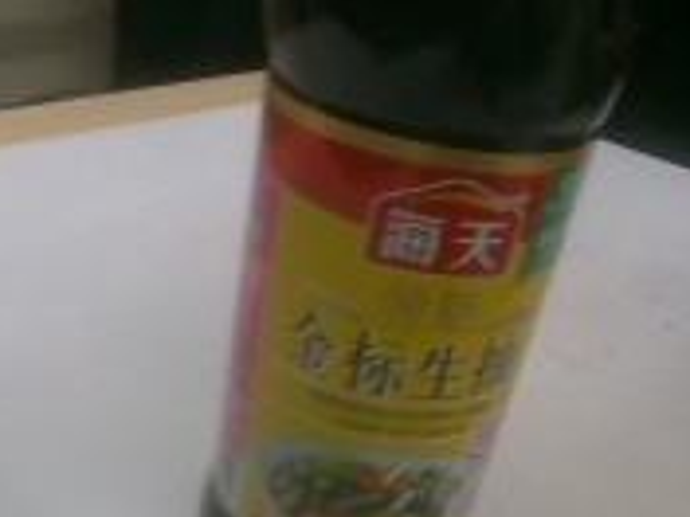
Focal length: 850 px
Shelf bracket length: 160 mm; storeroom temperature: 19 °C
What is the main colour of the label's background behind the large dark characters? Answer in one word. Yellow
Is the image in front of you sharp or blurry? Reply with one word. Blurry
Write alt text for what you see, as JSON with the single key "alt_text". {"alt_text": "A tilted bottle of dark liquid with a Chinese-language label, on a pale surface"}
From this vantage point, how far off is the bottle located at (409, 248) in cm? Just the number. 14
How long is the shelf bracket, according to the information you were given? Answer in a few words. 160 mm
